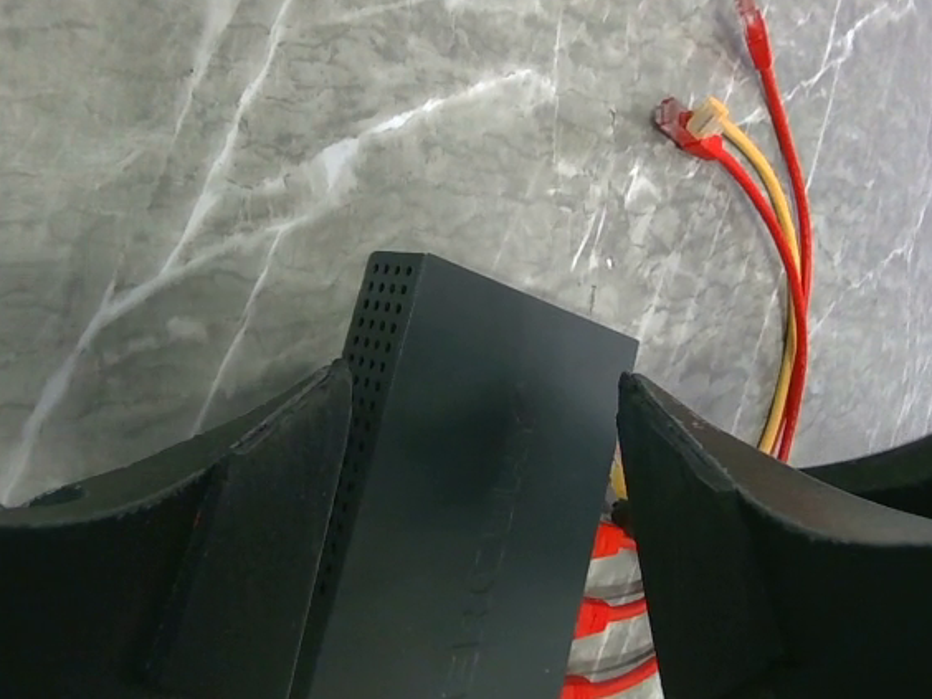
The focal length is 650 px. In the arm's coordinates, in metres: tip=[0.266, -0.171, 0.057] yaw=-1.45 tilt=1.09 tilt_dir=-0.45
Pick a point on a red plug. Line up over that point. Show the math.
Red plug: at (759, 45)
Spot straight below the gripper: (424, 373)
Gap right in the image ≈ 0.211 m
Gap up in the image ≈ 0.141 m
Image right, in the arm's axes = (cos(yaw), sin(yaw)) = (cos(-1.45), sin(-1.45)) = (0.121, -0.993)
Image up, in the arm's axes = (-sin(yaw), cos(yaw)) = (0.993, 0.121)
Move = gap right * image right + gap up * image up = 0.211 * (0.121, -0.993) + 0.141 * (0.993, 0.121) = (0.166, -0.192) m
Goal = tip + move = (0.266, -0.171) + (0.166, -0.192) = (0.432, -0.363) m
Distance to move = sqrt(0.166^2 + (-0.192)^2) = 0.254 m
Lined up already (within 0.02 m)? 0.254 >= 0.02, so no
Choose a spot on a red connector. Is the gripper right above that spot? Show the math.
Red connector: at (597, 615)
Spot straight below the gripper: (424, 373)
Gap right in the image ≈ 0.091 m
Gap up in the image ≈ -0.101 m
Image right, in the arm's axes = (cos(yaw), sin(yaw)) = (cos(-1.45), sin(-1.45)) = (0.121, -0.993)
Image up, in the arm's axes = (-sin(yaw), cos(yaw)) = (0.993, 0.121)
Move = gap right * image right + gap up * image up = 0.091 * (0.121, -0.993) + (-0.101) * (0.993, 0.121) = (-0.089, -0.103) m
Goal = tip + move = (0.266, -0.171) + (-0.089, -0.103) = (0.177, -0.274) m
Distance to move = sqrt((-0.089)^2 + (-0.103)^2) = 0.136 m
Lined up (within 0.02 m)? 0.136 >= 0.02, so no
